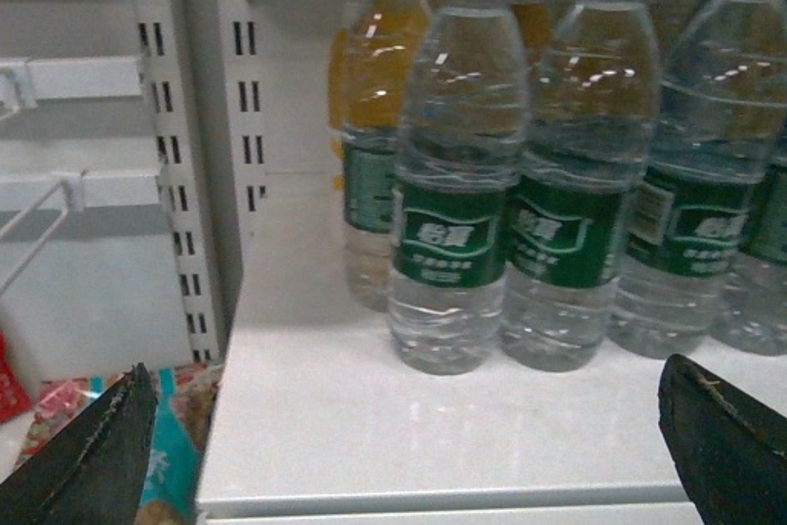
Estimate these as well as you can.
* **Wrist camera up/down from the gripper's centerline toward the white shelf board near (352, 461):** down
* **tool tip to the white shelf board near (352, 461) along axis:** 13.8 centimetres
* **the white shelf board near (352, 461) left/right from fingers:** 0.6 centimetres left
